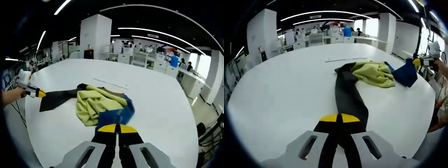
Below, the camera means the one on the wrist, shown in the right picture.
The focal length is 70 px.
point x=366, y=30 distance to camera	4.538 m
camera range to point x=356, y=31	3.302 m
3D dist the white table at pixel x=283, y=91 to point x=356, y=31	4.293 m
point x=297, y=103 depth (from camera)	0.193 m
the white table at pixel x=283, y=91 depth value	0.228 m
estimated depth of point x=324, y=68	0.354 m
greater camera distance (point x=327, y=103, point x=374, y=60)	point x=374, y=60
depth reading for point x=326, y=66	0.369 m
